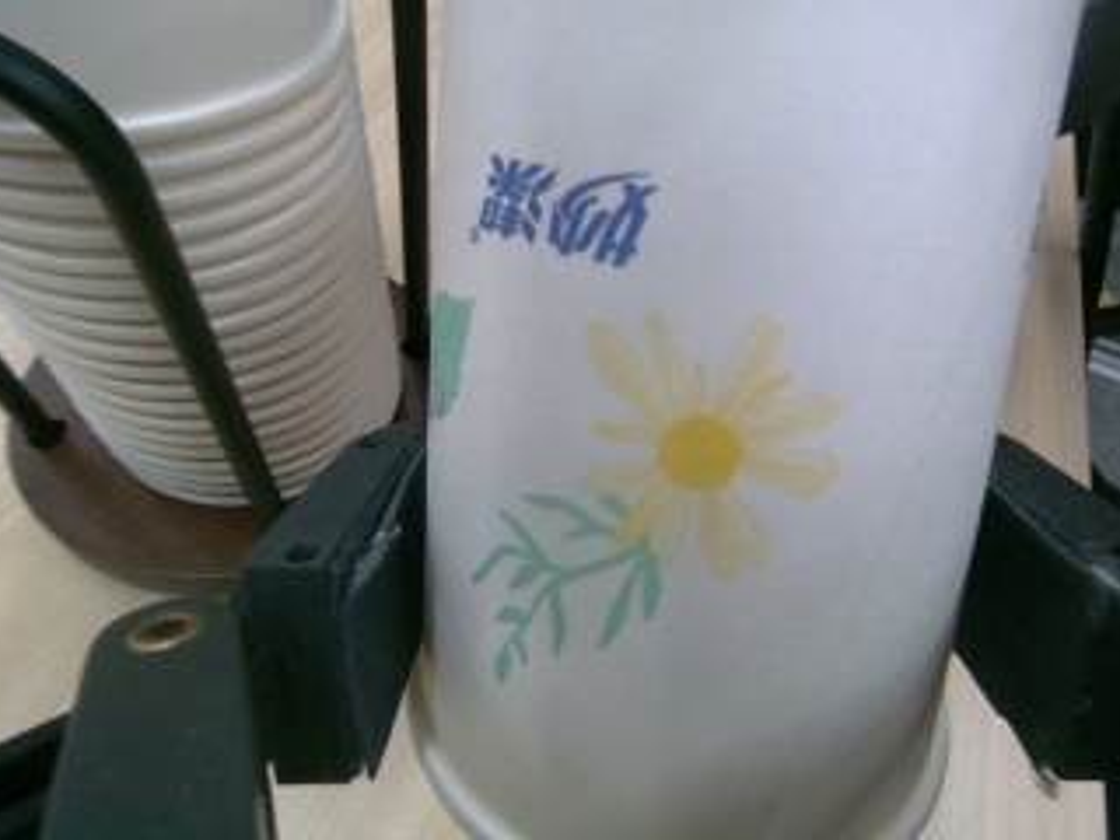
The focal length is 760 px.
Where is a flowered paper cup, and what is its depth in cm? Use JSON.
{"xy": [701, 435], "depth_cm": 5.2}
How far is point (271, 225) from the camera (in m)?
0.125
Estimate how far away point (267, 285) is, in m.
0.132
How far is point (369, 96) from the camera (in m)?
0.302
